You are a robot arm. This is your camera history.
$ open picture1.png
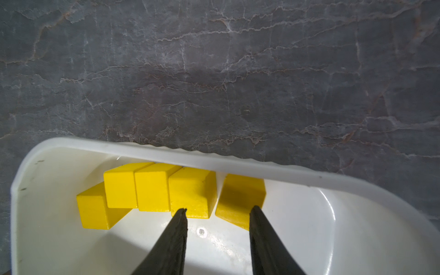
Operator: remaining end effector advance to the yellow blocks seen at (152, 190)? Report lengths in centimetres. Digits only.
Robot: 2.8
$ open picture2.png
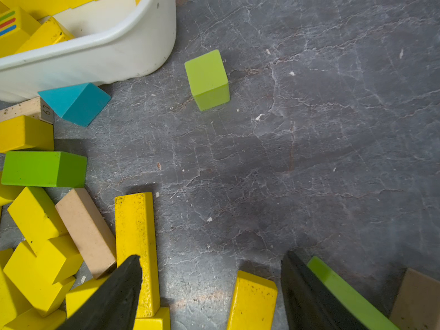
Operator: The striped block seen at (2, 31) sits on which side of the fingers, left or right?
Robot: left
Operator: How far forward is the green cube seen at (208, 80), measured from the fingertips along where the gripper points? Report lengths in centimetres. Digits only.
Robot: 9.9
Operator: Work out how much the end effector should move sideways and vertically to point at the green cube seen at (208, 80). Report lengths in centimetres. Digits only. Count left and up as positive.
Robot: (0.2, 7.6)
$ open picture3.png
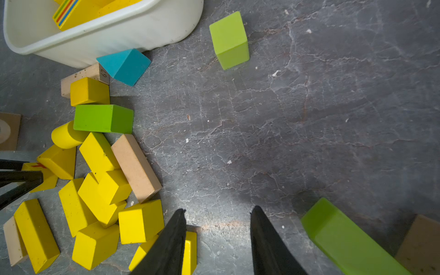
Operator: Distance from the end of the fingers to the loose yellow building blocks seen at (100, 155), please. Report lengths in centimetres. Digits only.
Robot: 17.4
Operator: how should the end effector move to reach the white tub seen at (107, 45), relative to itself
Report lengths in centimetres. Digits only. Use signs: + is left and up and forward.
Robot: (12.2, 9.3, 12.9)
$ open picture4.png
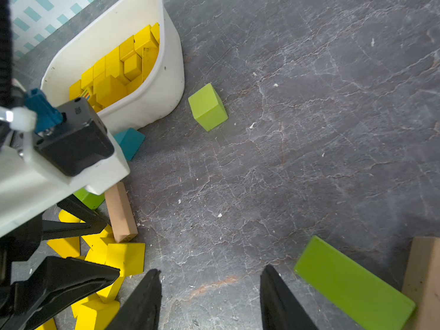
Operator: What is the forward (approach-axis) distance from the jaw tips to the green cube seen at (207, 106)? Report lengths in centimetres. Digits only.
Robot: 15.2
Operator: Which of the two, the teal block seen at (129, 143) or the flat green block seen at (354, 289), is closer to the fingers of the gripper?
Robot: flat green block
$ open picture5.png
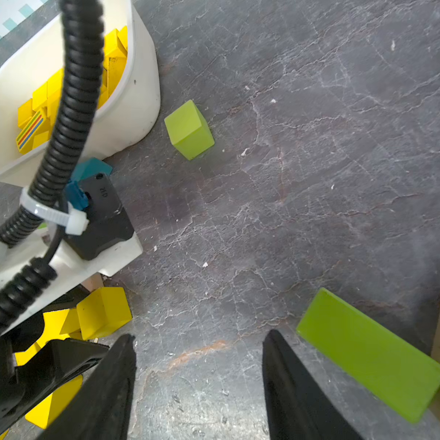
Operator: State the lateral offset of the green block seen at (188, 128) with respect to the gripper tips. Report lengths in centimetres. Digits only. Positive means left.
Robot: 0.8
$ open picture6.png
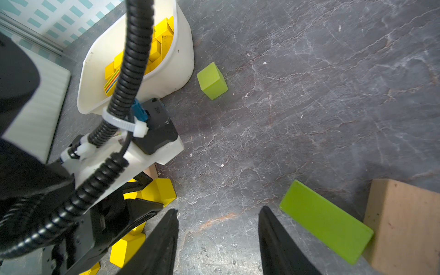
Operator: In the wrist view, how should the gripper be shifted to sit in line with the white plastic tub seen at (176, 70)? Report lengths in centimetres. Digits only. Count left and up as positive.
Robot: (6.1, 6.2)
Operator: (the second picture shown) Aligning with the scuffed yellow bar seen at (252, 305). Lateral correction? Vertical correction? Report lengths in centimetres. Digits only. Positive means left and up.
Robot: (-3.1, -6.0)
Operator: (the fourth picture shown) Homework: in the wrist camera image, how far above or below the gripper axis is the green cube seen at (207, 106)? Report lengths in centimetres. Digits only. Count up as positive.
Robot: 5.1
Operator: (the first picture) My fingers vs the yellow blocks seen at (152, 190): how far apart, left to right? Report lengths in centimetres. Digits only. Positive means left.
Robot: 5.2
